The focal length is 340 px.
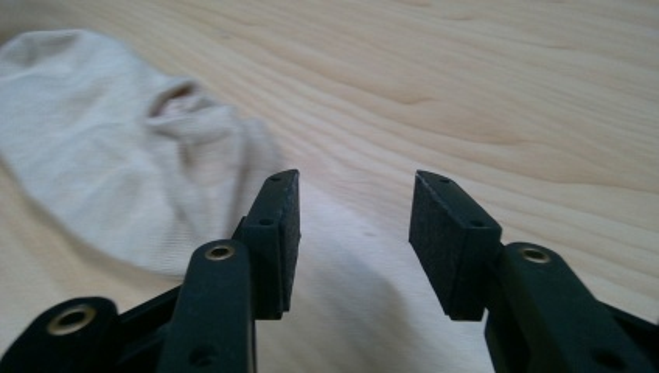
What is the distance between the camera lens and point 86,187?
13.9 centimetres

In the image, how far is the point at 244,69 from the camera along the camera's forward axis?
19.9 centimetres

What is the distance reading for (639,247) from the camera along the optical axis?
0.13 metres

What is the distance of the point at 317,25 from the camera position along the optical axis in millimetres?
228

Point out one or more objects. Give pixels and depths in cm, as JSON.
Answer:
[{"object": "cloth", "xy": [109, 146], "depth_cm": 15.1}]

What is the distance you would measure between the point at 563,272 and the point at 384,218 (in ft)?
0.25

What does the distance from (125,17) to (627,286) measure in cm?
31.8

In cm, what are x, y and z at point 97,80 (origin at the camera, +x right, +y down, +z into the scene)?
(-11.9, -5.4, 17.2)

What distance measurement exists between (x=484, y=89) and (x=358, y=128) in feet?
0.26

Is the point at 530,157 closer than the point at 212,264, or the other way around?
the point at 212,264

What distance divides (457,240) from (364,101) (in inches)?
4.79

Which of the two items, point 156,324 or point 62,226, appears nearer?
point 156,324

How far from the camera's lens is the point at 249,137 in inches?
6.52

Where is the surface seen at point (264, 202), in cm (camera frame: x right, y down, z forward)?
(-1.5, 0.4, 8.2)

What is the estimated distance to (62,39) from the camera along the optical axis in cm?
18.7

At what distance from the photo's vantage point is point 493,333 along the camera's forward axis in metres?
0.07

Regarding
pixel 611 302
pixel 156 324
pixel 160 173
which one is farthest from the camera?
pixel 160 173

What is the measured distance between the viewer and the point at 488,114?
174mm
